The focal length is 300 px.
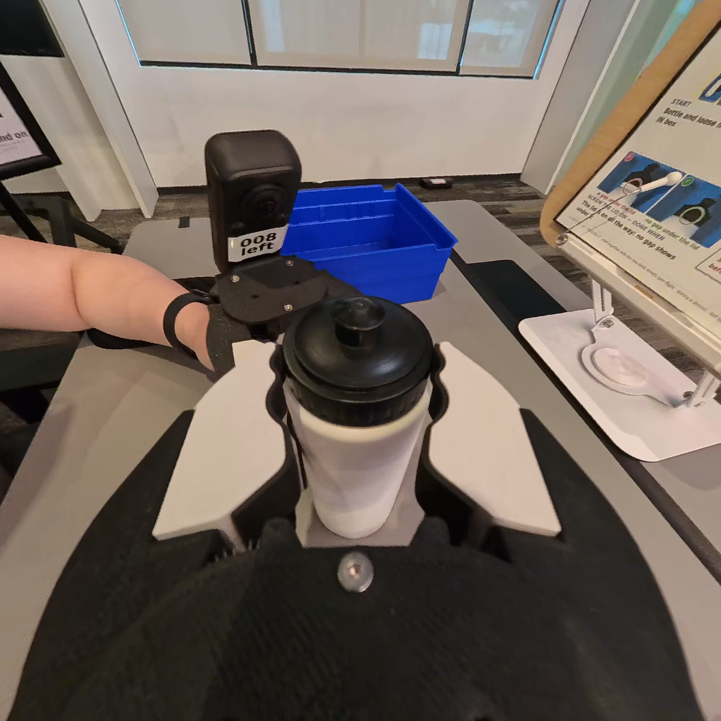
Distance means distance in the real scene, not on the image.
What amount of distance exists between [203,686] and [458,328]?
1.454 feet

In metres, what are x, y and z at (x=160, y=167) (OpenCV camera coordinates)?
(-1.519, -1.465, 2.298)

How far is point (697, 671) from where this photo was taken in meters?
0.214

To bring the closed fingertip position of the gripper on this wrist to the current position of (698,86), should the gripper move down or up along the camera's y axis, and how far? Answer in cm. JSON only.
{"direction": "up", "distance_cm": 22.9}

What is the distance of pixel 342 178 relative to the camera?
2.680m

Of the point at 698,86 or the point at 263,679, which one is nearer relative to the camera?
the point at 263,679

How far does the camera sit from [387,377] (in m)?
0.117

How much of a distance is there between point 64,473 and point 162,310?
6.98 inches

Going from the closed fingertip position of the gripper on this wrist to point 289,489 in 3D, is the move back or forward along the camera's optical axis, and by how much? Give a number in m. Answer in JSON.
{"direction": "back", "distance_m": 0.072}

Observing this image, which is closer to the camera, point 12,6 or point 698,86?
point 698,86

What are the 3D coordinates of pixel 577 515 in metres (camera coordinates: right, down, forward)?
(0.045, 0.032, 0.062)

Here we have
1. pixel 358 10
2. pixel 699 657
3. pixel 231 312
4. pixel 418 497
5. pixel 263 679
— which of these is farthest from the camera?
pixel 358 10

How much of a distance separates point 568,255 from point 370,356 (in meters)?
0.329

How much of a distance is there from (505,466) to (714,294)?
1.000ft

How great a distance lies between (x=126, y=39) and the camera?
182.6 cm

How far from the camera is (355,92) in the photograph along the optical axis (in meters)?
2.282

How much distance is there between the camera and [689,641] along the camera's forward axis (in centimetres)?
22.4

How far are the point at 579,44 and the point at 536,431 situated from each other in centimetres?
374.8

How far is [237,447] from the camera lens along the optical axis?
7.8cm

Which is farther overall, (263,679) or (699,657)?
(699,657)

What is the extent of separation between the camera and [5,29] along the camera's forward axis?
821 millimetres

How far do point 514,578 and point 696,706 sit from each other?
24 millimetres

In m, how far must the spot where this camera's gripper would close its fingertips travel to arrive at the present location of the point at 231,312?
0.093

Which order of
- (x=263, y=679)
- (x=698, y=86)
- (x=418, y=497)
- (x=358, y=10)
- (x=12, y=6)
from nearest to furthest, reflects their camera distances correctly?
(x=263, y=679) < (x=418, y=497) < (x=698, y=86) < (x=12, y=6) < (x=358, y=10)

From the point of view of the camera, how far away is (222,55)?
2004mm

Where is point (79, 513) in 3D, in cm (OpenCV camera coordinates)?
(-24.6, 13.4, 26.4)

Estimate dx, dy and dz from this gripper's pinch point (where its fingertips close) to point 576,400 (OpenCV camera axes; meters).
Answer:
(0.264, 0.055, 0.222)
